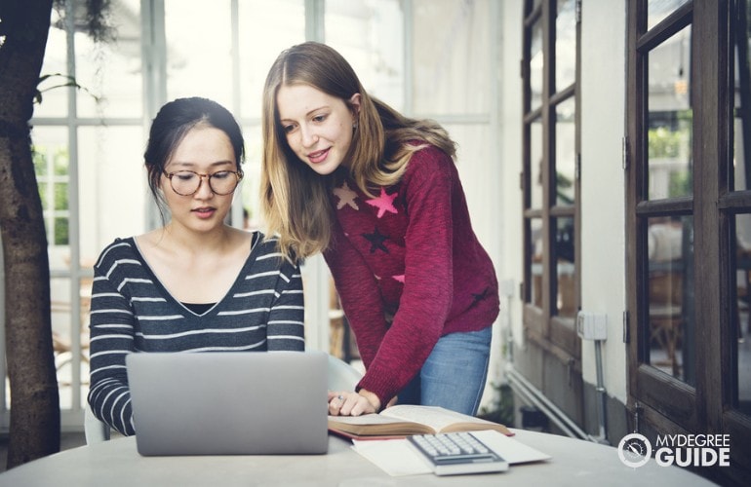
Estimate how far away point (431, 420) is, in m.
1.230
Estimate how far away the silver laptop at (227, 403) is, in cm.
111.2
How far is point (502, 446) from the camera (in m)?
1.141
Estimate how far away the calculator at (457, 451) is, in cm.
107.4
